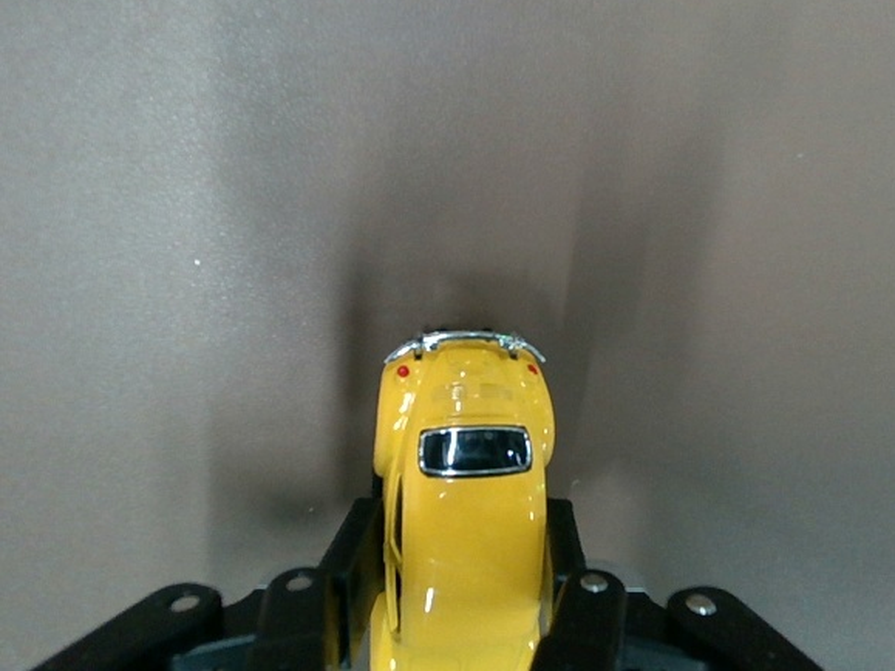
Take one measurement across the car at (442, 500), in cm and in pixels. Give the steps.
Actual size ≈ 3.8 cm
Edge pixels: (384, 500), (545, 502)
Size in the image = √((545 − 384)² + (502 − 500)²) = 161 px
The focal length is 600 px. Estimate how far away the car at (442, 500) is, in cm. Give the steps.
Distance = focal length × actual size / size in the image = 600 × 3.8 / 161 = 14.2 cm
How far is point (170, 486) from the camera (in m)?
0.15
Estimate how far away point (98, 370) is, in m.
0.14
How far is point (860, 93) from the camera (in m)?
0.17
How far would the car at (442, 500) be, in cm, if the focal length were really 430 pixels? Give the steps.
Distance = focal length × actual size / size in the image = 430 × 3.8 / 161 = 10.1 cm
